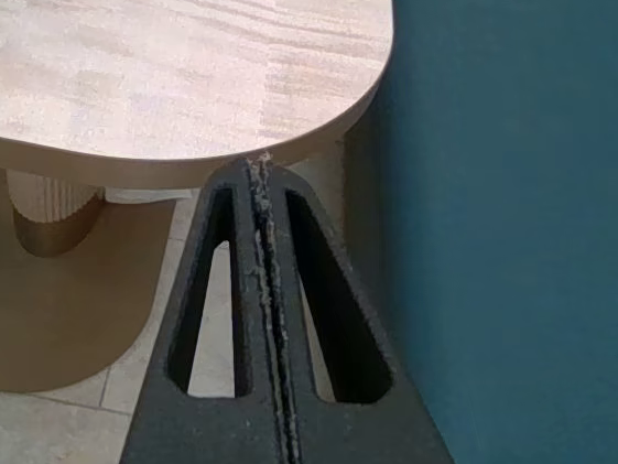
- nearest pick (the spot at pixel [361, 13], the spot at pixel [9, 8]): the spot at pixel [9, 8]
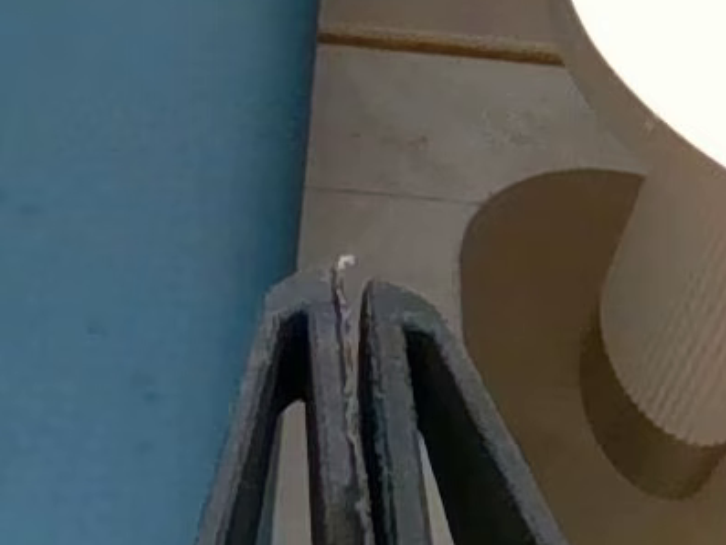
- nearest pick (the spot at pixel [635, 344], the spot at pixel [503, 57]): the spot at pixel [635, 344]
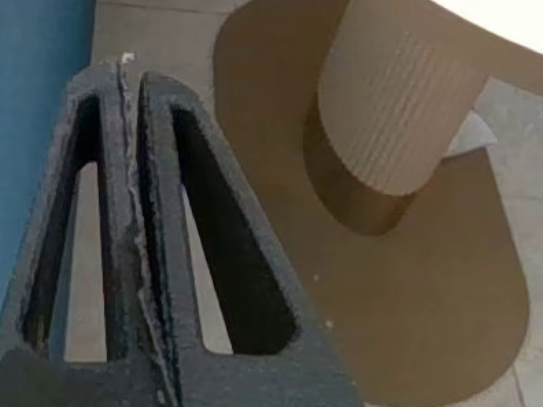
- nearest pick (the spot at pixel [305, 10], the spot at pixel [427, 8]): the spot at pixel [427, 8]
